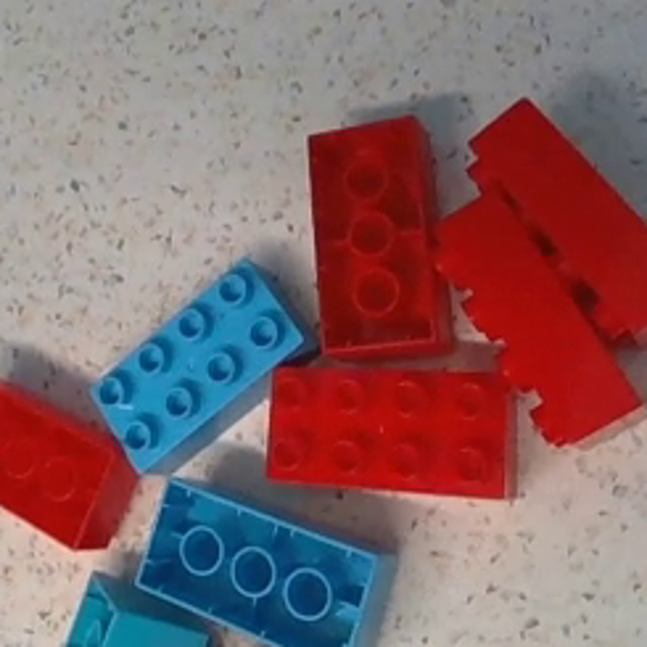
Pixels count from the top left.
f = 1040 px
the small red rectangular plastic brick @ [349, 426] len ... 2.5 in
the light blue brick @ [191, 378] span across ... 1.4 in
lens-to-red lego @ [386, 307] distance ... 11.0 in
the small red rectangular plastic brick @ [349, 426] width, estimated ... 1.2 in
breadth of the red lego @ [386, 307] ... 1.2 in
